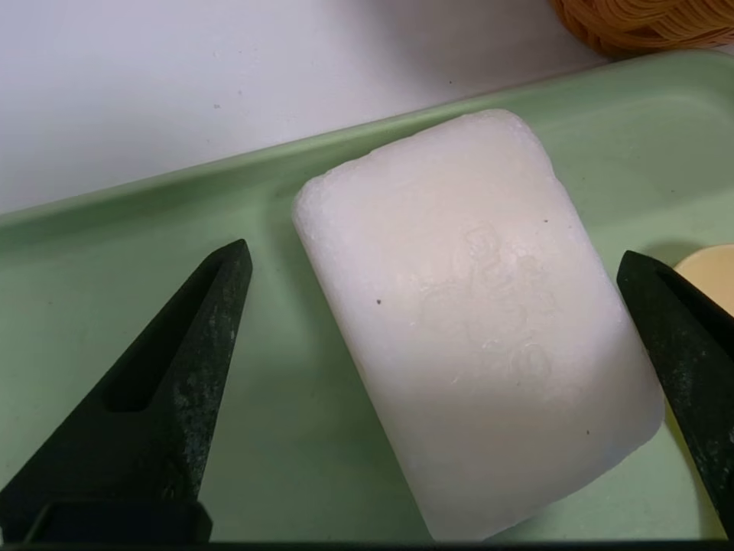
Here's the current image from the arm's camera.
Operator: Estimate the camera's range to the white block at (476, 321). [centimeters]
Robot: 10.1cm or so.
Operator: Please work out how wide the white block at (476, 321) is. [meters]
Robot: Roughly 0.057m.
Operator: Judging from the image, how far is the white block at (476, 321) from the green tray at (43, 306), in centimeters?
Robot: 10.6cm or so.
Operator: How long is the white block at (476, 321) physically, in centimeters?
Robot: Approximately 8.2cm.
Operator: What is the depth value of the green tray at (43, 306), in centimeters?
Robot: 12.2cm or so.
